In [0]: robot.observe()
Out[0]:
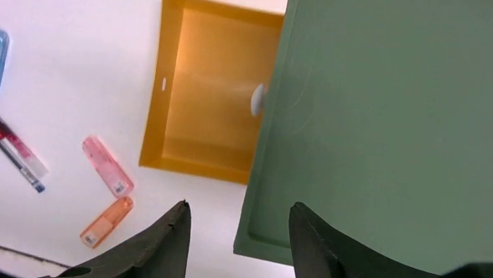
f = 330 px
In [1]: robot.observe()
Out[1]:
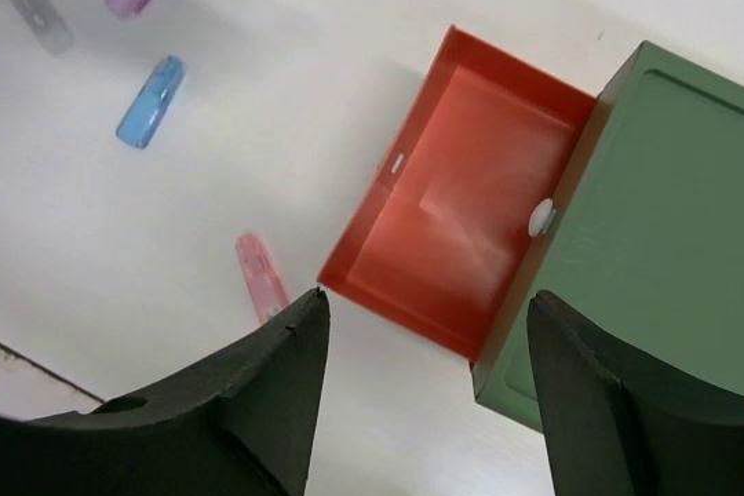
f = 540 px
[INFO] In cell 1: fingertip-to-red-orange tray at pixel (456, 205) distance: 24.5 cm
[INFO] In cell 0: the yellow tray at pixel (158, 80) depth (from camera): 34.5 cm
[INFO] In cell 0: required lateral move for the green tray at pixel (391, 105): right
